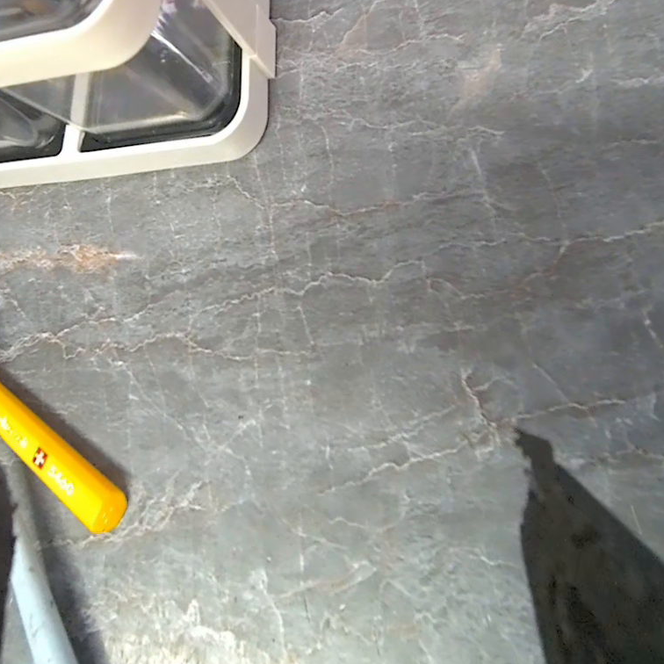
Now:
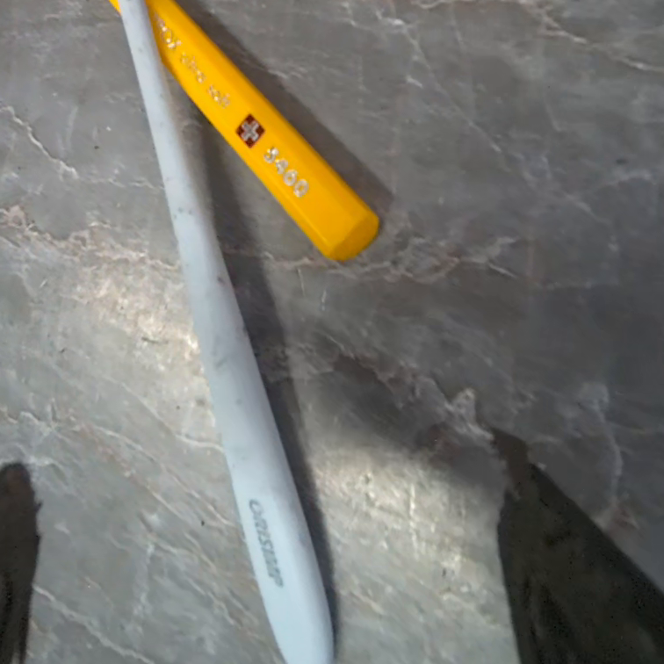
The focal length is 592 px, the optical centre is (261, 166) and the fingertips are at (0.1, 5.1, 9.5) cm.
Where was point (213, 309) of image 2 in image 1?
[26, 593]
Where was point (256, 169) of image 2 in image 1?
[48, 483]
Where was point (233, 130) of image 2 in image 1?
[31, 460]
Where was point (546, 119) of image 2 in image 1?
[201, 402]
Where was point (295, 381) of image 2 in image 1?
[96, 634]
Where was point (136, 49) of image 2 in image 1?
out of view
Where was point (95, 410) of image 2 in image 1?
out of view
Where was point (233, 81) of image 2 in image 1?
[29, 427]
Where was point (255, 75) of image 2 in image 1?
[48, 417]
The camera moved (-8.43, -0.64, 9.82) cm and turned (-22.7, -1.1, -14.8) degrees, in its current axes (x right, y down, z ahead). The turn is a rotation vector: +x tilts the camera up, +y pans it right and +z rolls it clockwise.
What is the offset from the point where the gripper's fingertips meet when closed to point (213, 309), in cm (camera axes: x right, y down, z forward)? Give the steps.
Match in image 1: (26, 593)
Lens distortion: small
With the camera's turn undone = (26, 593) rotated by (22.7, 1.1, 14.8) degrees = (16, 247)
Shift in x = 16 − 213 = -197 px
Pixels from centre = 16 − 261 = -245 px
Depth = (focal length × move right − pixels from centre × move ahead) ÷ shift = (592 × (-8.43) − (-245) × 9.82) ÷ (-197) = (-4990.56 − (-2405.9)) ÷ (-197) = -2584.66 ÷ (-197) = 13.1 cm
Right of the camera ≈ -1.1 cm
Down from the camera ≈ 3.0 cm
From the fingertips = (right, down, depth) − fingertips = (-1.1, 3.0, 13.1) − (0.1, 5.1, 9.5) = (-1.2, -2.1, 3.6) cm
Would the fingertips close on that exact spot? no
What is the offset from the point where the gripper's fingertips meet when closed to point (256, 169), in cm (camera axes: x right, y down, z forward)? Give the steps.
Match in image 1: (48, 483)
Lens distortion: small
With the camera's turn undone = (48, 483) rotated by (22.7, 1.1, 14.8) degrees = (43, 170)
Shift in x = 43 − 256 = -213 px
Pixels from centre = 43 − 261 = -218 px
Depth = (focal length × move right − pixels from centre × move ahead) ÷ shift = (592 × (-8.43) − (-218) × 9.82) ÷ (-213) = (-4990.56 − (-2140.76)) ÷ (-213) = -2849.8 ÷ (-213) = 13.4 cm
Right of the camera = (x − centre x) × depth ÷ focal length = (256 − 261) × 13.4 ÷ 592 = -0.1 cm
Down from the camera = (y − centre y) × depth ÷ focal length = (169 − 166) × 13.4 ÷ 592 = 0.1 cm
From the fingertips = (right, down, depth) − fingertips = (-0.1, 0.1, 13.4) − (0.1, 5.1, 9.5) = (-0.2, -5.0, 3.9) cm
Would the fingertips close on that exact spot? no
